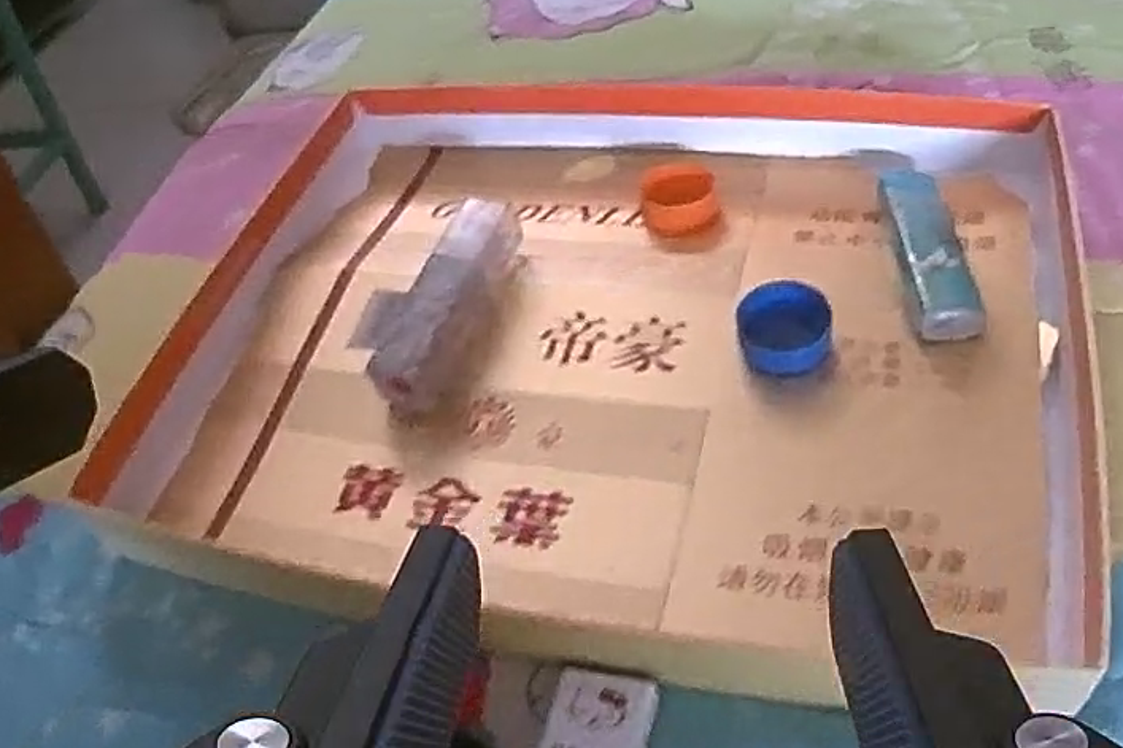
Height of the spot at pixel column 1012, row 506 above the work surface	0 mm
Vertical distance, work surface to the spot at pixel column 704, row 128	15 mm
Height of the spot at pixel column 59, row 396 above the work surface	137 mm
